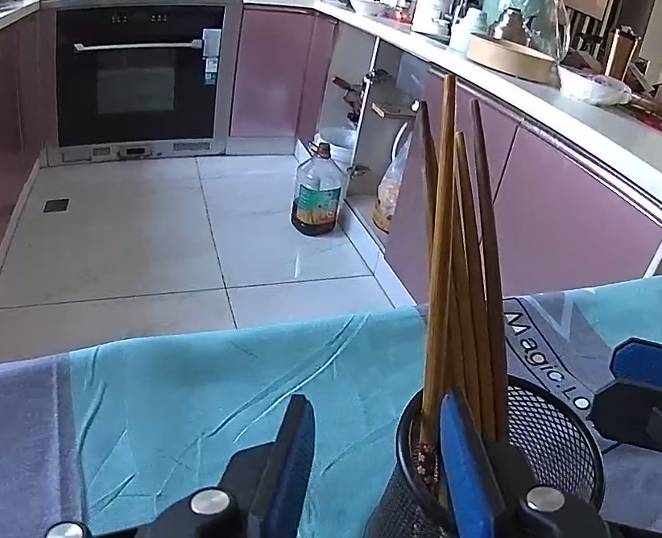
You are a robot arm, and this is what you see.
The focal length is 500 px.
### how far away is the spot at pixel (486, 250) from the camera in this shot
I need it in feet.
0.6 ft.

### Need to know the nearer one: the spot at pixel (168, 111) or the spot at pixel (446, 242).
The spot at pixel (446, 242).

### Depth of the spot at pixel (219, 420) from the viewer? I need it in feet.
0.9 ft.

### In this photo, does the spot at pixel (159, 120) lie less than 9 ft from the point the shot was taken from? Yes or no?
Yes.

